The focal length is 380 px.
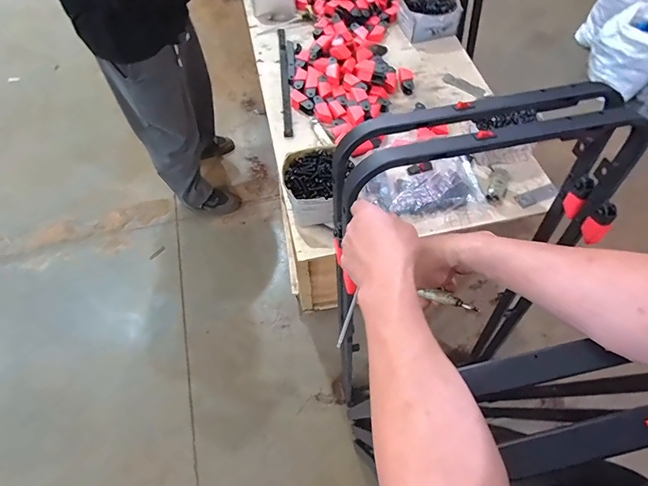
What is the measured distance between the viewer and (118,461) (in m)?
1.23

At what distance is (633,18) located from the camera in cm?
189.9

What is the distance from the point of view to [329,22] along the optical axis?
1.12 metres

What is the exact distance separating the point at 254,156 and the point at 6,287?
1.19m

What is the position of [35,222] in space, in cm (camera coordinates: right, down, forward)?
(-130.5, -9.5, 170.4)

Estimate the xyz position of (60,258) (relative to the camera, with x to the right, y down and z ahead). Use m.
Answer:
(-1.156, 0.069, 1.654)

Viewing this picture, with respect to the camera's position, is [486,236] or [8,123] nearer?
[486,236]

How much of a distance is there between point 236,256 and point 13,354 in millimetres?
916

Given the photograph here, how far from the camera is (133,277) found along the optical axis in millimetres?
1594

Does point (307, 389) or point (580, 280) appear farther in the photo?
point (307, 389)

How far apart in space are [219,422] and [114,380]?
1.424 ft

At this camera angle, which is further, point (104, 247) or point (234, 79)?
point (234, 79)

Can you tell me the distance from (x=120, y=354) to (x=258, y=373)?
55.2 centimetres

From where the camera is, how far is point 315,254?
0.79m

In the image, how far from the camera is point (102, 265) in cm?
163.6

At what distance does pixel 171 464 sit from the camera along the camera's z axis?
1245mm

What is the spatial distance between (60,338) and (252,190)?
0.99 m

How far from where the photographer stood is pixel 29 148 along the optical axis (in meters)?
1.96

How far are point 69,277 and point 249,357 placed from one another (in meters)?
0.89

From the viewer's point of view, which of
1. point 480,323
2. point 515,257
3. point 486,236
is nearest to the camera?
point 515,257

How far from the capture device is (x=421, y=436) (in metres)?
0.30

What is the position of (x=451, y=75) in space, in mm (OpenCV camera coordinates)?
(352, -461, 1041)

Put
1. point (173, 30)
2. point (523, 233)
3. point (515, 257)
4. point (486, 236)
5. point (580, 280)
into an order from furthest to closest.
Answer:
point (173, 30)
point (523, 233)
point (486, 236)
point (515, 257)
point (580, 280)
